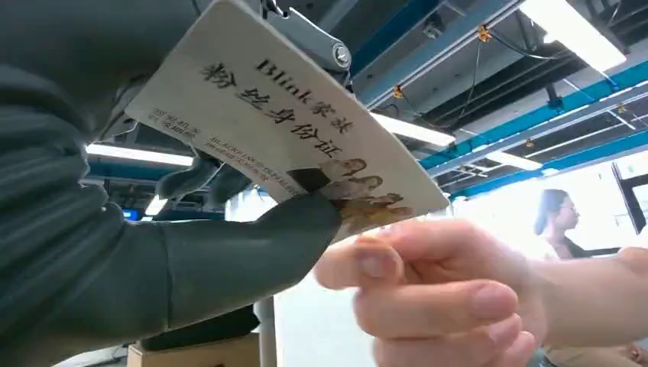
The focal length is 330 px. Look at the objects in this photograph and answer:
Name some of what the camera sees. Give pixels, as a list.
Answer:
- card (283, 126)

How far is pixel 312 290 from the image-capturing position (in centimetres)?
37.9

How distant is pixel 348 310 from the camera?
0.394 m
